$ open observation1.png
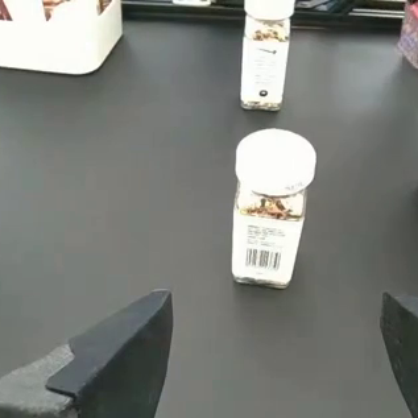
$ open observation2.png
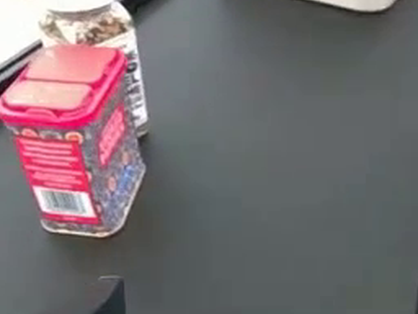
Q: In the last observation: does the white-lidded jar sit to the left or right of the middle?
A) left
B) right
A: A)
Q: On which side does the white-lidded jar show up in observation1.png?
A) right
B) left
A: A)
